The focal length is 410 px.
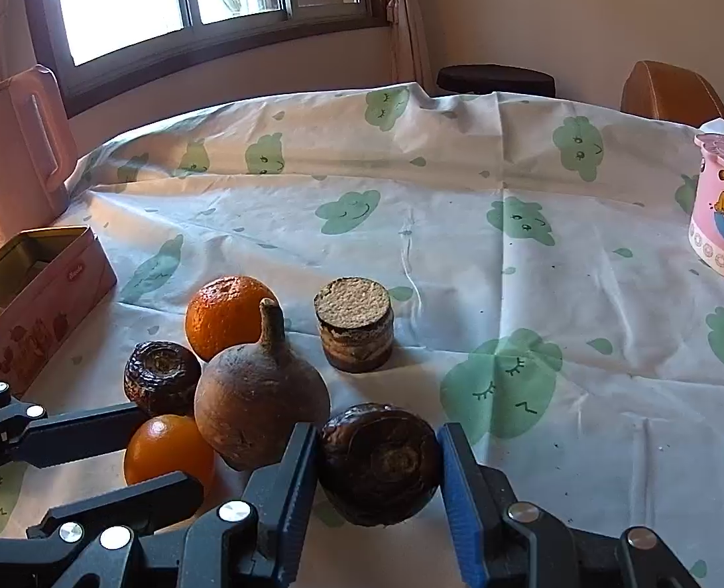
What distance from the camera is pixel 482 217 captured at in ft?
0.88

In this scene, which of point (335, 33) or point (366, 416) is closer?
point (366, 416)

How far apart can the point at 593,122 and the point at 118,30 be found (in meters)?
1.46

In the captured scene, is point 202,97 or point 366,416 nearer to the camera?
point 366,416

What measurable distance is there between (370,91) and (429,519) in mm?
369

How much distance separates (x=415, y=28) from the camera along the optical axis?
1.92m

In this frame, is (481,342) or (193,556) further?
(481,342)

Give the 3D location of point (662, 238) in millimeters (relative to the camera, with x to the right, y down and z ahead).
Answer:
(218, -45, 236)

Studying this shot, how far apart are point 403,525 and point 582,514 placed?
64mm

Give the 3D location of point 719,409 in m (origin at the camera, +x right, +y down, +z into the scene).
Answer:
(0.166, 0.049, 0.128)

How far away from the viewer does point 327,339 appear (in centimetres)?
17.0

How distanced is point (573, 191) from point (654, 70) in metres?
1.17

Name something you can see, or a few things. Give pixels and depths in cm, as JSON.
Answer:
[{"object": "pink tin", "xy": [39, 309], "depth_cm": 20.0}, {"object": "white tablecloth", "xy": [602, 281], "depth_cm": 20.6}]

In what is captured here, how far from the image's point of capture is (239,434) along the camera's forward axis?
0.12 metres

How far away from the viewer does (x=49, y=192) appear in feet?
1.33

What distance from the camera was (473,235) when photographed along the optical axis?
250 mm

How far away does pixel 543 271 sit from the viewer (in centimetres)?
21.4

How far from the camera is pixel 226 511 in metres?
0.07
